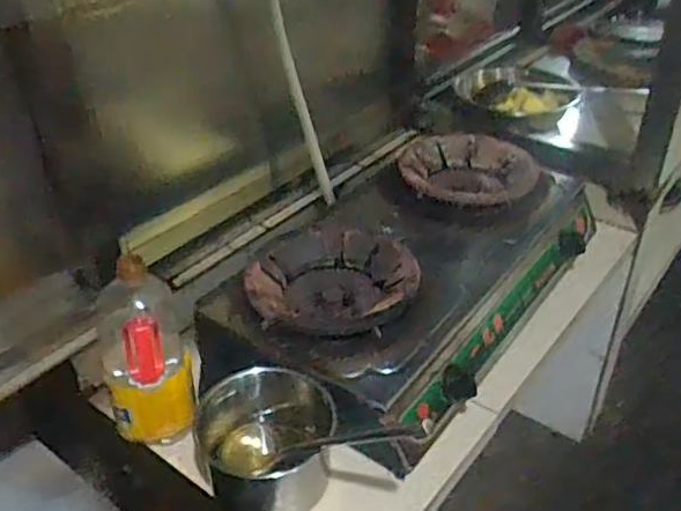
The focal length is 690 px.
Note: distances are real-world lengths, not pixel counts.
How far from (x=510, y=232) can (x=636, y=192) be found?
31.4 centimetres

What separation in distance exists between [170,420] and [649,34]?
1.508 m

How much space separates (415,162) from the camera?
4.250 feet

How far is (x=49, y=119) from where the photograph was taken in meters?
0.922

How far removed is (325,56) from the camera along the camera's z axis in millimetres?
1458

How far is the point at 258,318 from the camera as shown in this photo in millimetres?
960

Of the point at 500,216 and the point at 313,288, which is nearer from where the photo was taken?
the point at 313,288

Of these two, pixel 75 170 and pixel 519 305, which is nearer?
pixel 75 170

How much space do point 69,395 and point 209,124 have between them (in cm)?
48.4

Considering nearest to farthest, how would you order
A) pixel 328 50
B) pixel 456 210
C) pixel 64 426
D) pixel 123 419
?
pixel 123 419 → pixel 64 426 → pixel 456 210 → pixel 328 50

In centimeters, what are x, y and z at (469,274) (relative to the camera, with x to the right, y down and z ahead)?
(20.4, 3.0, 108.1)

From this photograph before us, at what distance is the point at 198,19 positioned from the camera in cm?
105.6

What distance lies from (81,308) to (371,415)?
0.477 m

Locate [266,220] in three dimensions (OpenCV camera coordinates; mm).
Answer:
(-135, -65, 1257)

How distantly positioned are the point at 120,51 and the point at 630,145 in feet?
2.968

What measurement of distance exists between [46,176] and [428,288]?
0.574 metres

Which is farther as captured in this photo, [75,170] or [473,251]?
[473,251]

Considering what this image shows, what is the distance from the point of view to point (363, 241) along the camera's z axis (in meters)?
1.097

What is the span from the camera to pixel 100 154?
3.308ft

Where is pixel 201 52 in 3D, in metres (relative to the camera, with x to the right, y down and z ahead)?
(-0.219, -0.320, 1.083)

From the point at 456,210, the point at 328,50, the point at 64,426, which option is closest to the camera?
the point at 64,426

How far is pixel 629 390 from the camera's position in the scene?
157.5 centimetres

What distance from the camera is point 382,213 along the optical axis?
1.165m
